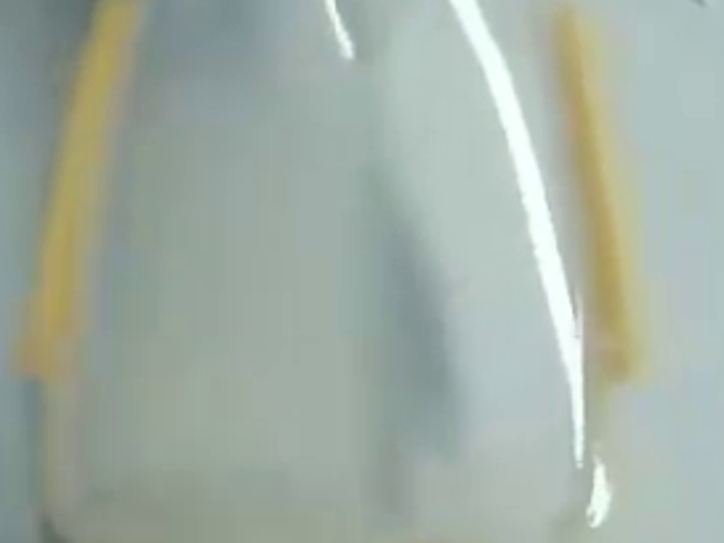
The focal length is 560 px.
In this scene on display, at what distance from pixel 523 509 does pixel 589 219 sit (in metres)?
0.133

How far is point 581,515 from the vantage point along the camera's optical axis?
0.615ft

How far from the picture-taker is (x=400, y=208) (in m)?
0.224

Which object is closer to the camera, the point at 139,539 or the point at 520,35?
the point at 139,539

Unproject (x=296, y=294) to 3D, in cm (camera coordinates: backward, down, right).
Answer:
(-20.1, 0.8, -2.3)

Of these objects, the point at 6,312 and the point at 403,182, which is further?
the point at 403,182

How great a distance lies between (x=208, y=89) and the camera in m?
0.232

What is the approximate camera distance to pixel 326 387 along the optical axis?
19.0 centimetres

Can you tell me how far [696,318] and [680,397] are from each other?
0.043 meters

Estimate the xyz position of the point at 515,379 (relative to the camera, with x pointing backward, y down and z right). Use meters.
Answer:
(-0.204, 0.040, 0.058)

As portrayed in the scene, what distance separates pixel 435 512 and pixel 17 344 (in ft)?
0.535

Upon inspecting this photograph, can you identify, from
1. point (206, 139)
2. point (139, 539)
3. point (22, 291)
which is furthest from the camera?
point (206, 139)

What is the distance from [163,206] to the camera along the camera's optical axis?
20.6 centimetres

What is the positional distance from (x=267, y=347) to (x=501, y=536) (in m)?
0.108

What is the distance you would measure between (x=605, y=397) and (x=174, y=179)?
0.633ft

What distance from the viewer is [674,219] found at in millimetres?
255

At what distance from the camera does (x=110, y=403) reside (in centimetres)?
17.5

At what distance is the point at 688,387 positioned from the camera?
0.715 ft

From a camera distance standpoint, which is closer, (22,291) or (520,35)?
(22,291)

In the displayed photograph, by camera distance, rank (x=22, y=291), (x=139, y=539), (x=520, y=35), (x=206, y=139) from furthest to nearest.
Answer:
1. (x=520, y=35)
2. (x=206, y=139)
3. (x=22, y=291)
4. (x=139, y=539)

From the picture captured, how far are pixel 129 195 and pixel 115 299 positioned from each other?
4.3cm

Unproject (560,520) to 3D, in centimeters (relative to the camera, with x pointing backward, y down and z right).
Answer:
(-18.6, 9.1, 7.6)

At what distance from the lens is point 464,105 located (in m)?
0.254
